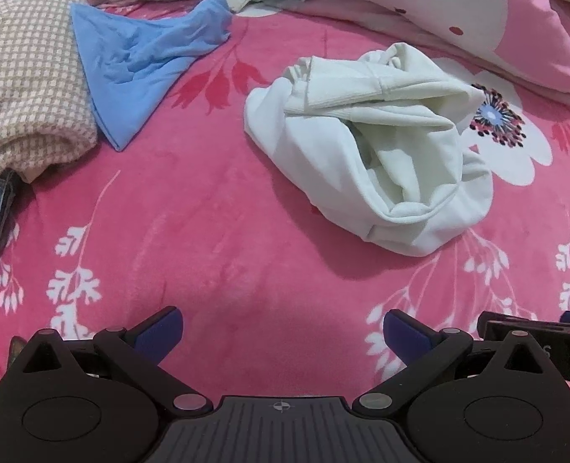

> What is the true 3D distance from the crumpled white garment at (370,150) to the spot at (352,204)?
Roughly 6.4cm in a straight line.
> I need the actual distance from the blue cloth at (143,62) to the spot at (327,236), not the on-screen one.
Somewhere around 34.5cm.
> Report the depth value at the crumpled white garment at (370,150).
Estimated at 24.8cm.
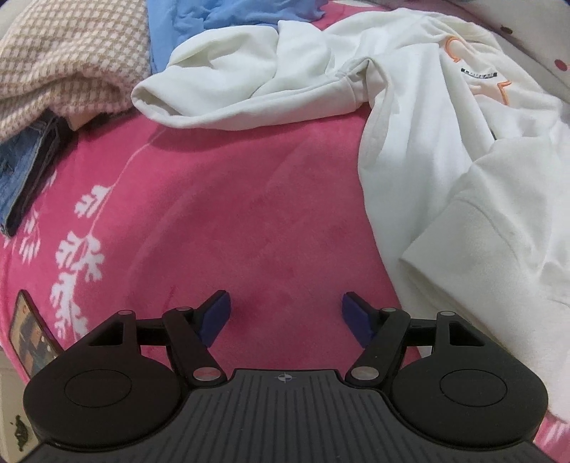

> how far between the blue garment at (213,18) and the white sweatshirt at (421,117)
roughly 27.1cm
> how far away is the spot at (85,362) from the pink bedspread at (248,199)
Just about 14.8cm.
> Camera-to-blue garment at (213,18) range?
23.7cm from the camera.
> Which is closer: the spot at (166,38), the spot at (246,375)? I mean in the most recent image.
That would be the spot at (246,375).
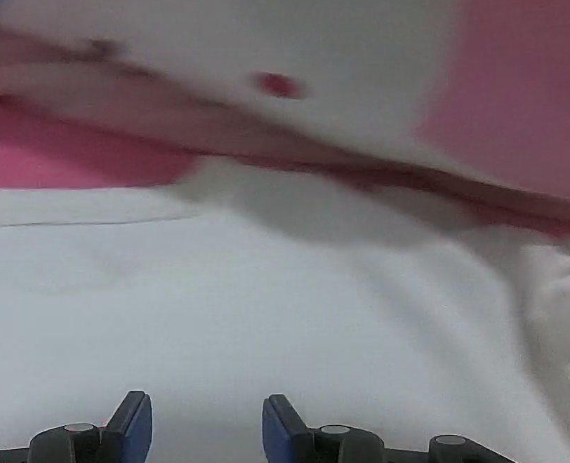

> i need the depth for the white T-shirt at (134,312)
I'd say 22.0cm.
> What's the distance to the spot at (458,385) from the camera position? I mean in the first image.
Estimated at 6.2cm.
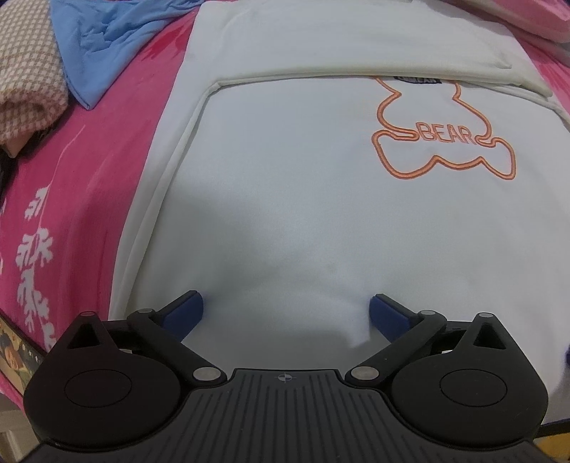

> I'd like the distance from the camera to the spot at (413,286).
It's roughly 13.8cm from the lens.
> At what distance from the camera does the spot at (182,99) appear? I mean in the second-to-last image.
Approximately 27.7cm.
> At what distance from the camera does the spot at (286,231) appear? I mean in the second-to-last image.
I'd estimate 27.2cm.
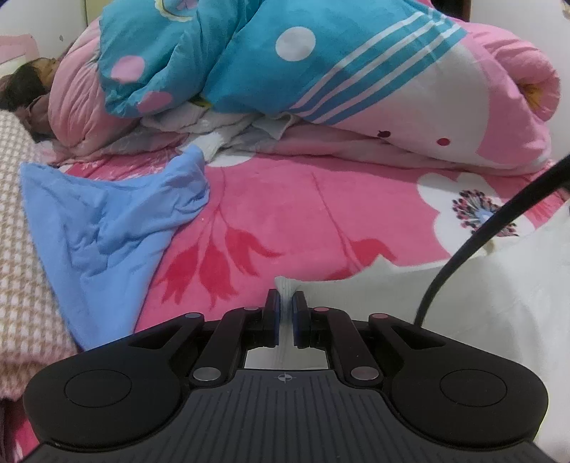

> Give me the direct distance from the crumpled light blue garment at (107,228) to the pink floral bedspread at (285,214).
Somewhere around 22.1cm.
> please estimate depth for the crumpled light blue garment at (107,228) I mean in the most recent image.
About 25.4cm from the camera.
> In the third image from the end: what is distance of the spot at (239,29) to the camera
20.2cm from the camera.
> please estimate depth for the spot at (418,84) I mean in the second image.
Looks like 20.8cm.
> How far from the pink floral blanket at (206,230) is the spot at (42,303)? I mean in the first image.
Just about 20.5cm.
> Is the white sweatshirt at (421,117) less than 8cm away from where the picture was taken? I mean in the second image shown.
no
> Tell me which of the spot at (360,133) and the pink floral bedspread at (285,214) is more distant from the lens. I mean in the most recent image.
the spot at (360,133)
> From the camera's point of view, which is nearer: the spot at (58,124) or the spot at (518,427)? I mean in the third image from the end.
The spot at (518,427) is closer to the camera.
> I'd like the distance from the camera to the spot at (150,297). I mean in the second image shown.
The camera is 16.4cm from the spot at (150,297).
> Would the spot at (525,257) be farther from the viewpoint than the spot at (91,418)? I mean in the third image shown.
yes
